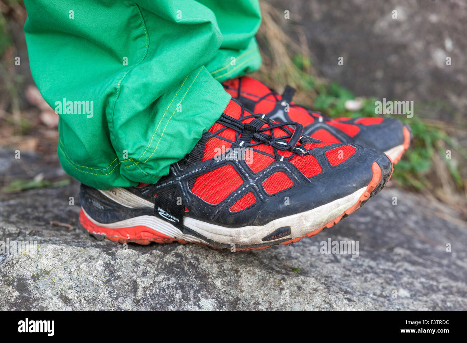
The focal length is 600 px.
Query: Guess how far the point at x=191, y=147 is from the lens. Measure in millimeters. A rough figure will do. Reply in plain English.
Result: Estimated at 523 mm.
Query: distance from camera to the orange outsole at x=166, y=239, in millimeters? A rough figure will do. Reply in plain English.
Result: Looks like 568 mm.
Query: I want to know how far the red hiking shoe at x=243, y=188 is from the camera. Measure in millimeters. A rough figure will do. Reply in plain English.
Result: Around 522 mm.
Query: Need the farther of the point at x=98, y=140 and the point at x=88, y=213 from the camera. Reply in plain English.
Result: The point at x=88, y=213.
Query: At what distance from the camera does the white midsole at x=250, y=231 appear, in millimeters? A rough figure will do. Reply in plain English.
Result: Approximately 521 mm.
Query: The white midsole at x=250, y=231 and the orange outsole at x=166, y=239: distance, in millimeters? A rough figure will do. Reply in plain English.
Result: Looks like 93 mm.
Query: What distance separates the point at x=136, y=289 from the camera, in millimeters? A rough figure will do. Reply in plain English.
Result: Maybe 520 mm.
